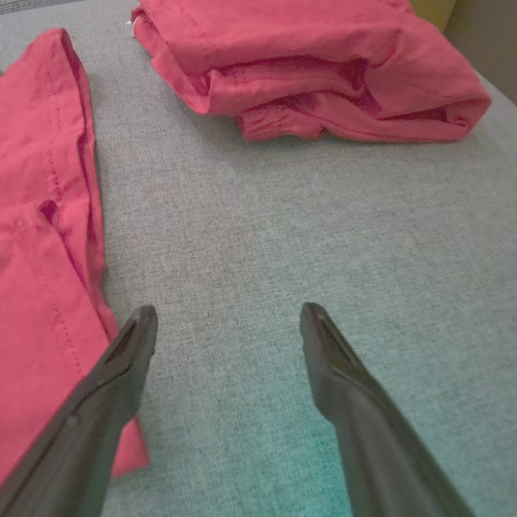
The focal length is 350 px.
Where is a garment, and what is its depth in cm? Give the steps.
Location: (306, 67)
Edges: (156, 70), (473, 70)
Span in pixels = 473 - 156 = 317 px
Physical span ≈ 15.3 cm
Distance = focal length * physical span / span in pixels = 350 * 15.3 / 317 = 16.9 cm
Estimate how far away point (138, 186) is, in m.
0.162
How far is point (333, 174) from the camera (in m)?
0.168
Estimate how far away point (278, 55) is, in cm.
15.0
